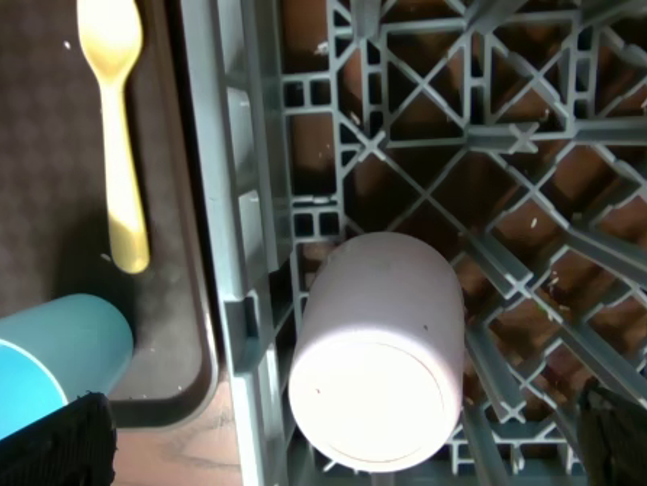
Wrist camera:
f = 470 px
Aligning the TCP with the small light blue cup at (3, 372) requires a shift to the left.
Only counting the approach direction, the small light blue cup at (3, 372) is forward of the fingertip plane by thirteen centimetres.
